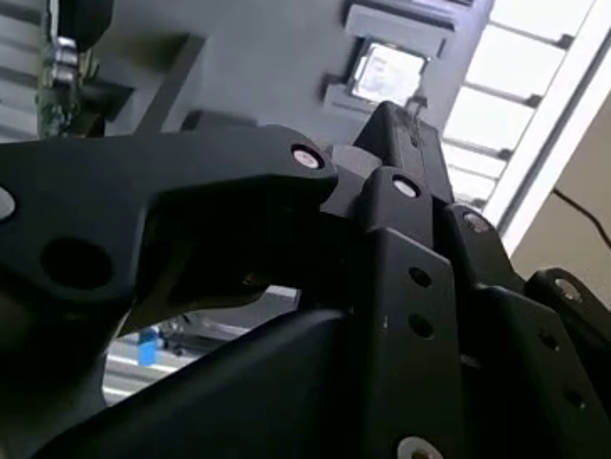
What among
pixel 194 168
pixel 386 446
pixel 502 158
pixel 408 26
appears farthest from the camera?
pixel 502 158

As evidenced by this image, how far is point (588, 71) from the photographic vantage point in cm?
36.5

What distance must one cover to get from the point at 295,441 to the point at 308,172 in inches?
1.87

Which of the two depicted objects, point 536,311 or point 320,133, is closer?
point 536,311

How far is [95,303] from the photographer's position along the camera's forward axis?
69mm

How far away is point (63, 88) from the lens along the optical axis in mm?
310

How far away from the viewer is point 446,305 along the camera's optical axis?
0.089 meters

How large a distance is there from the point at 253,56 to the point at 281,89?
0.082ft

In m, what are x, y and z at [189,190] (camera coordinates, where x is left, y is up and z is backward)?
(0.015, 0.005, -0.090)

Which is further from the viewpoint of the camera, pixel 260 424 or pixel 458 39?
pixel 458 39

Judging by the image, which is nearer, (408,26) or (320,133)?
(408,26)

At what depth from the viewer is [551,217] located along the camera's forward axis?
4.597ft

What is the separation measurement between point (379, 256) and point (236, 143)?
2.9 centimetres

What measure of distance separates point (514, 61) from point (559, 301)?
0.289m

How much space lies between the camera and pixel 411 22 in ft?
1.107

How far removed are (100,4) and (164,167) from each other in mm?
243

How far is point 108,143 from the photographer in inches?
3.55

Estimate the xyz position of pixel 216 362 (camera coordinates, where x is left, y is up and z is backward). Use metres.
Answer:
(0.009, -0.014, -0.075)

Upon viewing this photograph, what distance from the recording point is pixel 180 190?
0.293ft

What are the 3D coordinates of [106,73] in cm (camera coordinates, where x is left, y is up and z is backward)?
(10.9, 8.7, -37.4)

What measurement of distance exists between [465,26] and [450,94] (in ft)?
0.137

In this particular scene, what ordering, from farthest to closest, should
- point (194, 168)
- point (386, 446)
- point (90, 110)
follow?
point (90, 110)
point (194, 168)
point (386, 446)

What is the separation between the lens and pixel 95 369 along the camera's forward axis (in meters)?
0.075
